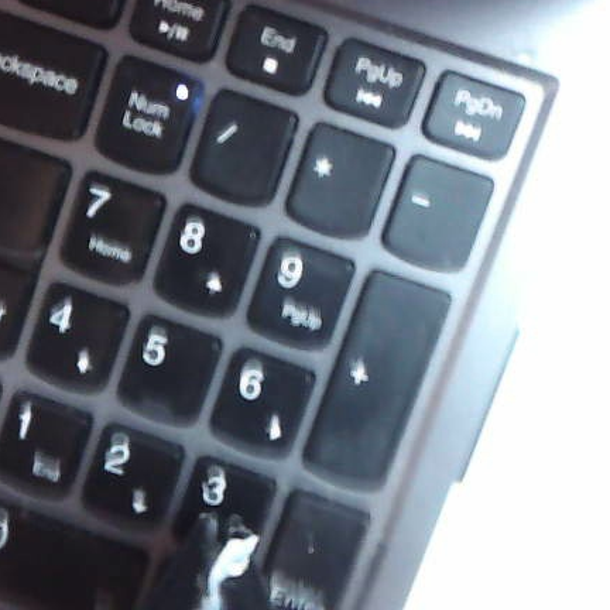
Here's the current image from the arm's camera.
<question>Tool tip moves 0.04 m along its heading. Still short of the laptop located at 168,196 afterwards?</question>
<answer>no</answer>
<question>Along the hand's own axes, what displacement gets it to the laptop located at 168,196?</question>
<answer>0.008 m to the left, 0.039 m up and 0.029 m forward</answer>
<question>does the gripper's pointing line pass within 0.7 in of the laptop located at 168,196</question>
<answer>no</answer>
